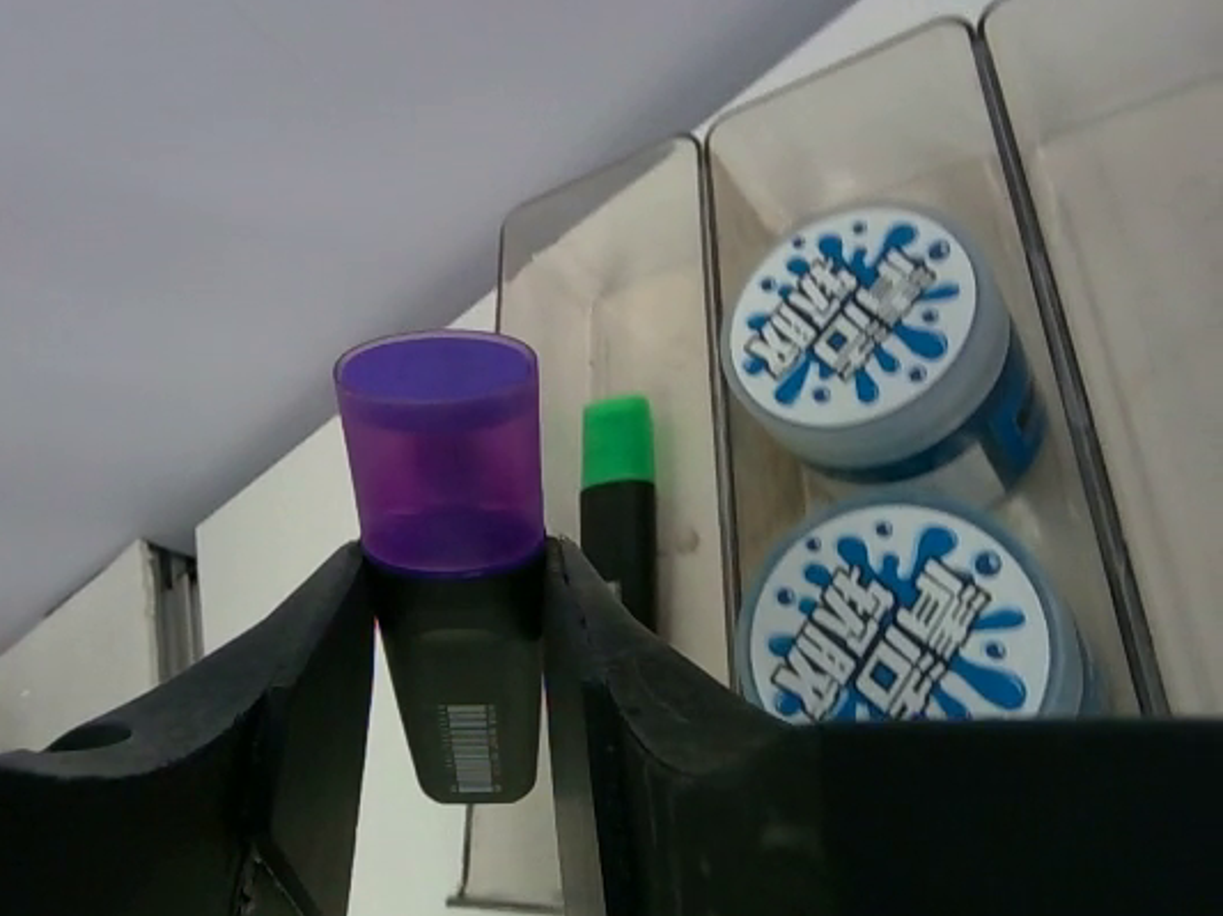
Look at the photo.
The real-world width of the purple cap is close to 2.5cm.
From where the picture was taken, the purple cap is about 11.3cm away.
